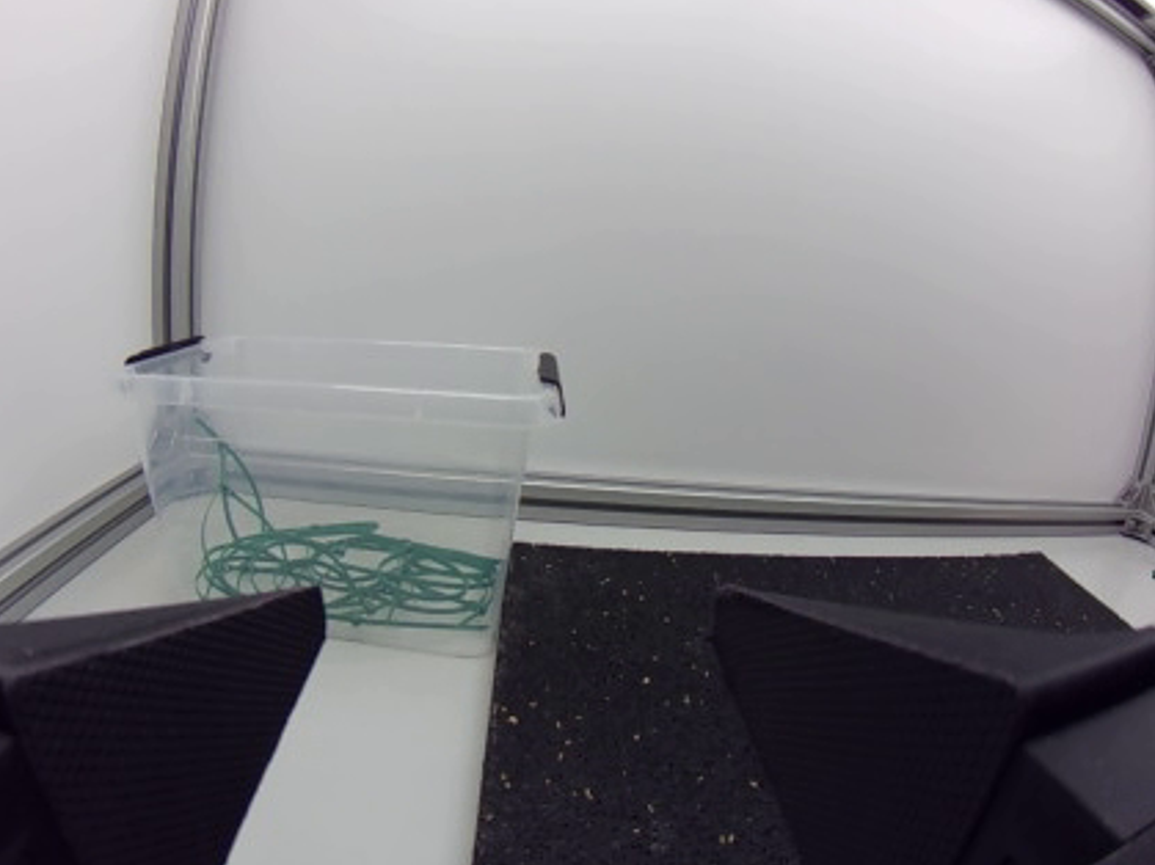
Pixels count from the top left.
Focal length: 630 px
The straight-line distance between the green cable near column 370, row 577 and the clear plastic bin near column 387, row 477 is 0.067 m.
